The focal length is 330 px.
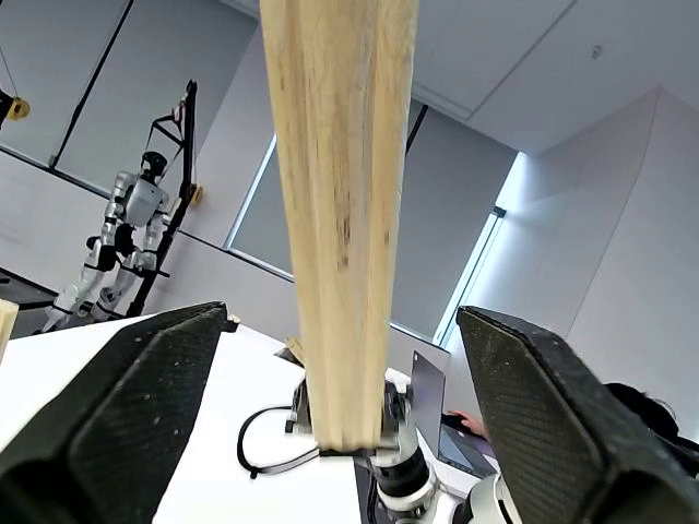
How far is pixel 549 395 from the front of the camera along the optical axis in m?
0.058

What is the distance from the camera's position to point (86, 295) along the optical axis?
5.629 feet

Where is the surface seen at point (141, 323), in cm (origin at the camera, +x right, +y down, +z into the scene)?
(-4.5, 0.8, 7.3)

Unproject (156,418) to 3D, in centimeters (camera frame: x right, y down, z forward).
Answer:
(-4.0, 2.8, 6.9)

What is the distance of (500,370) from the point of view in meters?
0.074

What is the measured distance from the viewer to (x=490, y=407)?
0.243 ft

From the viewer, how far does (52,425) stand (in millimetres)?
50

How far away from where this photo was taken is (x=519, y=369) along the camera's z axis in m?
0.068

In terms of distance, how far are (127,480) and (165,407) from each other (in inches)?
0.56

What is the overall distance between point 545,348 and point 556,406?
0.012m

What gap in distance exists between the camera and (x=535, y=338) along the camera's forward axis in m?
0.065

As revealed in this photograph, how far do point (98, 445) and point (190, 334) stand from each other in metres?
0.029

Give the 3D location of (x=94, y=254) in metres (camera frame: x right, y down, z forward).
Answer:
(-1.275, -0.155, 1.666)

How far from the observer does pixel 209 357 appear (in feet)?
0.308

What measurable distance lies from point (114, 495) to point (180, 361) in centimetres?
2.7

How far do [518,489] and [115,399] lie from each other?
0.251 ft

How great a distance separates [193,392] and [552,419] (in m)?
0.079

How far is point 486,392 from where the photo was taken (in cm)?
7.7
